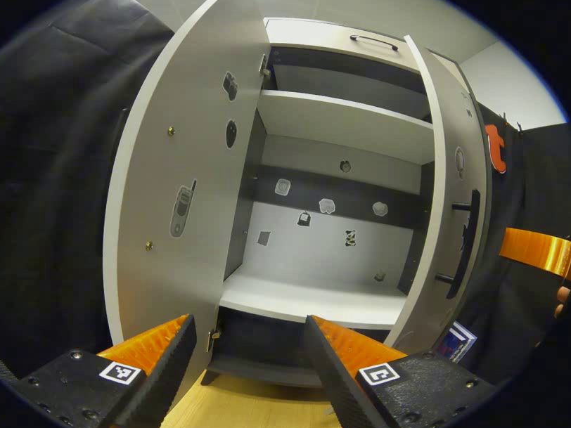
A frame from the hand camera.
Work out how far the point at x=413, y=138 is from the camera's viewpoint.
The estimated depth of the point at x=413, y=138 from the camera is 0.421 meters.
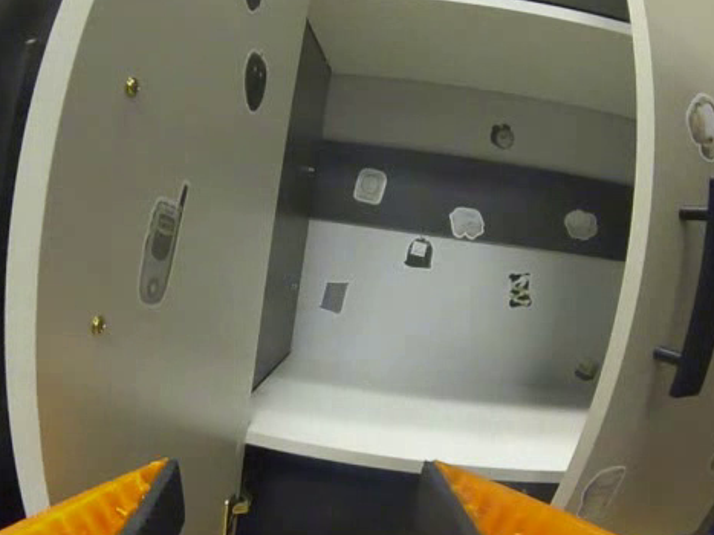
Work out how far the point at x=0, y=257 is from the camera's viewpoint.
The estimated depth of the point at x=0, y=257 from the camera is 0.540 meters.
